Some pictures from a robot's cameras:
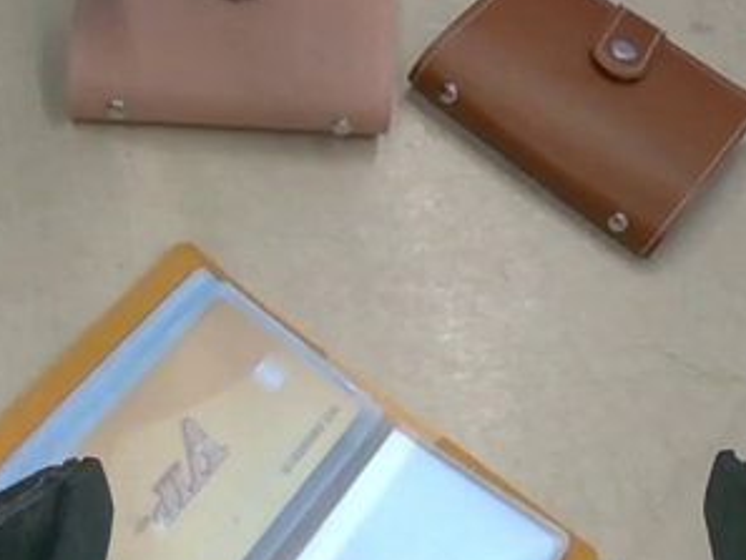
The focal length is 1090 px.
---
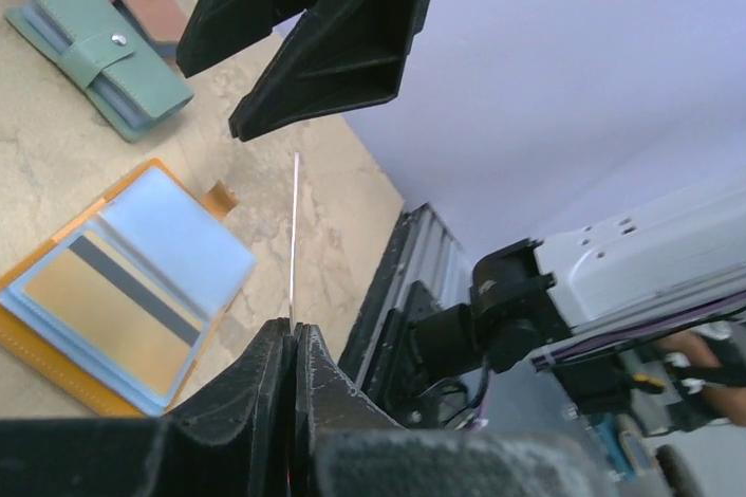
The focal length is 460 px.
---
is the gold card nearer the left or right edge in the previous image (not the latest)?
left
